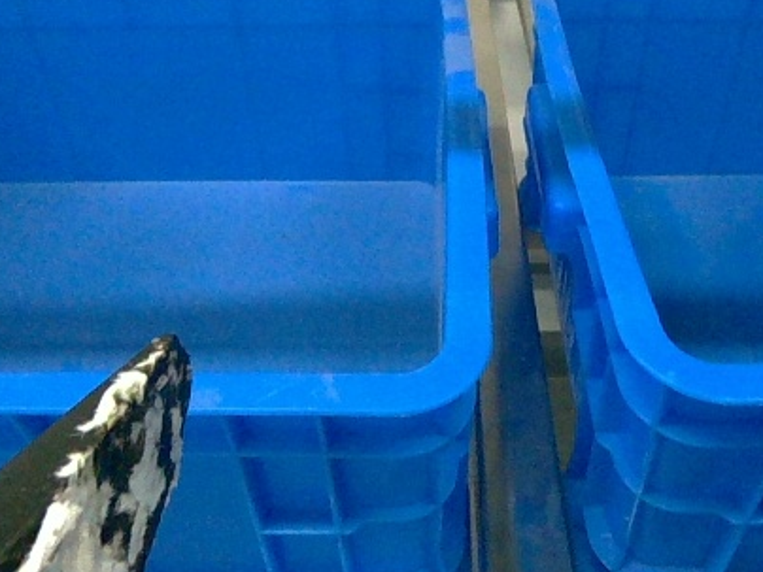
[request] Would the hand remain short of the metal rail at [482, 282] following a 30 cm forward move along its axis?
[reply] no
